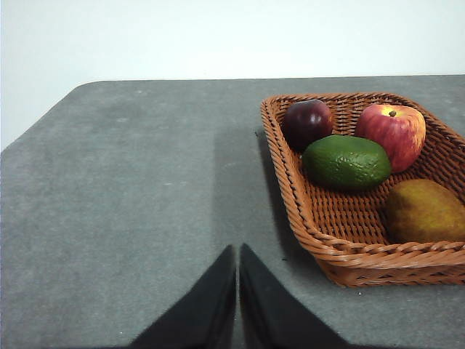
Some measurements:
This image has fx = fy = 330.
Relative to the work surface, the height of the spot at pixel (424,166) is 2.4 cm.
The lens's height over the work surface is 20.9 cm.
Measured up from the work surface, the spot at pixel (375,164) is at 5.0 cm.
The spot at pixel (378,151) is 5.7 cm above the work surface.
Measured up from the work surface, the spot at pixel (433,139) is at 4.9 cm.
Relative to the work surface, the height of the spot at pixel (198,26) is 10.2 cm.
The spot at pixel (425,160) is 2.9 cm above the work surface.
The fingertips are 11.7 cm off the work surface.
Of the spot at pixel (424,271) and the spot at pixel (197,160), the spot at pixel (424,271) is higher.
